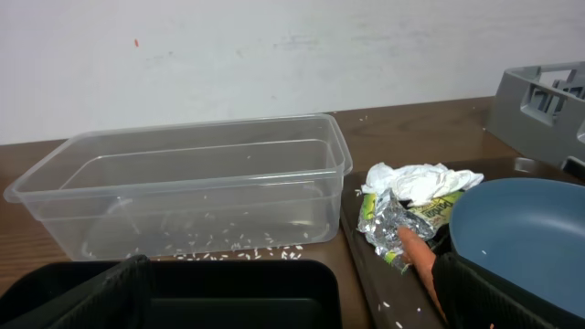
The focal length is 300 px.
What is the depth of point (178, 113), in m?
0.590
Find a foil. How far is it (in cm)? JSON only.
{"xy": [386, 224], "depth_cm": 30.6}
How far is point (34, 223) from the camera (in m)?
0.375
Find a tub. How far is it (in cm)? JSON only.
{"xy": [191, 191], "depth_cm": 26.5}
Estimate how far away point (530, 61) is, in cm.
61.3
